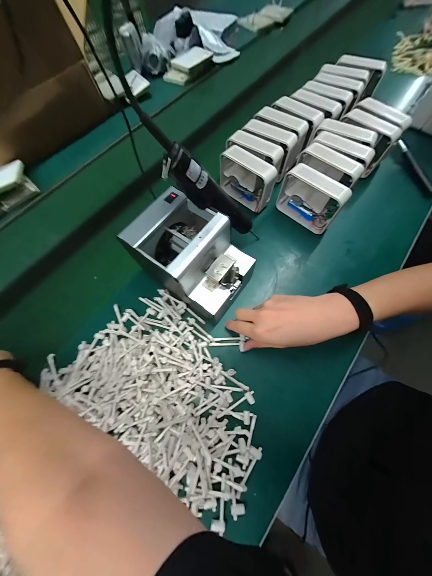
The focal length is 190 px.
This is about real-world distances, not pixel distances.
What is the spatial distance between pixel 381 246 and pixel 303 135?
0.30m

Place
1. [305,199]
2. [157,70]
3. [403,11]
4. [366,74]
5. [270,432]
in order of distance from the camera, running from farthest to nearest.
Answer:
[403,11] → [157,70] → [366,74] → [305,199] → [270,432]

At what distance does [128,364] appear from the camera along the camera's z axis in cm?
33.2

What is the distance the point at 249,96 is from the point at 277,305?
2.837ft

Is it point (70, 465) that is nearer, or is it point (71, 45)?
point (70, 465)

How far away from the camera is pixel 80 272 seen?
61.8 centimetres

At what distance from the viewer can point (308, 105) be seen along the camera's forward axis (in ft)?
1.50

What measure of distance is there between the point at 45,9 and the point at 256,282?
2.778ft

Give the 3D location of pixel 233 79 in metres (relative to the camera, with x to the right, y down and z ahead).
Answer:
(0.100, -1.164, 1.075)

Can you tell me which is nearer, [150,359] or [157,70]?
[150,359]

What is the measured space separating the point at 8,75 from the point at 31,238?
1.594 ft

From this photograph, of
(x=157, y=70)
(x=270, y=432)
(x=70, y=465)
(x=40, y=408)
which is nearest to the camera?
(x=70, y=465)

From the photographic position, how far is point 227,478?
0.28 meters

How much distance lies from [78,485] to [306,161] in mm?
577

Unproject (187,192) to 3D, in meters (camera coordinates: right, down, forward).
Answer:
(-0.040, -0.133, 0.269)

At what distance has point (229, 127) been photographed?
2.530ft

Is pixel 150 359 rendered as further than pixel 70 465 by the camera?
Yes

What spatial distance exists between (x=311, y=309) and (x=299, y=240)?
0.22m

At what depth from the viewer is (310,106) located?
0.45m

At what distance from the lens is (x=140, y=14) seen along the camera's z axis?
1.16m

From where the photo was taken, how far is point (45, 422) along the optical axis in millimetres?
192

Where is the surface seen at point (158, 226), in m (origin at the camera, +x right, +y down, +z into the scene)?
(-0.089, -0.095, 0.297)

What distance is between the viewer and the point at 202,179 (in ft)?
0.85
